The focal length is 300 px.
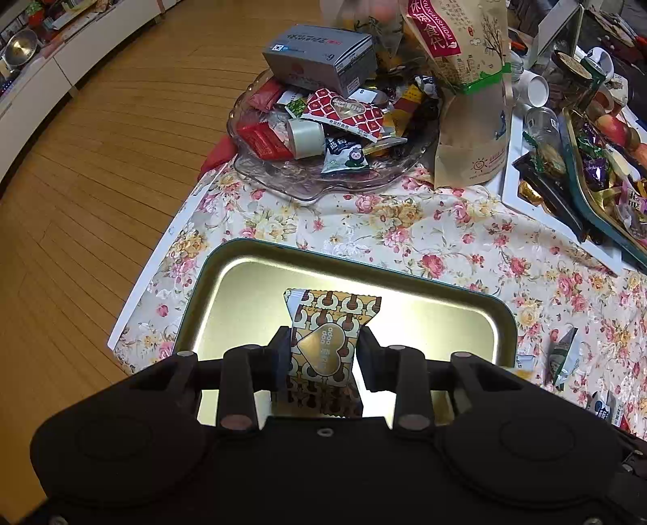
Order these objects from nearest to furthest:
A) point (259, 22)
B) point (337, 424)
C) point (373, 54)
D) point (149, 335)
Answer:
1. point (337, 424)
2. point (149, 335)
3. point (373, 54)
4. point (259, 22)

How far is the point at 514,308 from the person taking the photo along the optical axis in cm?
27.6

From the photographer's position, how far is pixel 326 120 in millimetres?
292

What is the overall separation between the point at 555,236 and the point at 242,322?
359mm

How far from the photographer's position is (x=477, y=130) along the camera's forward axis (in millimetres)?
266

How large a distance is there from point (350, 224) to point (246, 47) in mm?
1064

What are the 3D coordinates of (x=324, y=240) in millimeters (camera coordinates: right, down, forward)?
(-3, -23, 307)

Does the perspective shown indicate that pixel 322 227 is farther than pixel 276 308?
Yes

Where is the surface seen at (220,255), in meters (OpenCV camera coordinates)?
(-0.102, -0.008, 0.277)

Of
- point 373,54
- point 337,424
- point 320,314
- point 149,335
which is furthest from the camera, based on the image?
point 373,54

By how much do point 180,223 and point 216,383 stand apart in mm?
277

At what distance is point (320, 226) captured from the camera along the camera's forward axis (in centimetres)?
30.8

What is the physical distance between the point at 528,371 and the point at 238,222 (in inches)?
13.41

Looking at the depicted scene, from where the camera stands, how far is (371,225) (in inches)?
11.97

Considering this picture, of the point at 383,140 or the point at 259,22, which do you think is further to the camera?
the point at 259,22

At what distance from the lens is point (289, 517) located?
0.117 feet

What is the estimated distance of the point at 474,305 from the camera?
0.28 metres

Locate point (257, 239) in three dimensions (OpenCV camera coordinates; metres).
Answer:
(-0.064, -0.022, 0.276)

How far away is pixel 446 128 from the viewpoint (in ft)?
0.87

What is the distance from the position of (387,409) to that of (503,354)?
4.99 inches

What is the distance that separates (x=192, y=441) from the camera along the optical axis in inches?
1.95

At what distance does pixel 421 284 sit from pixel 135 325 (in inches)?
11.67

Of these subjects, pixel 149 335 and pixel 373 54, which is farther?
pixel 373 54
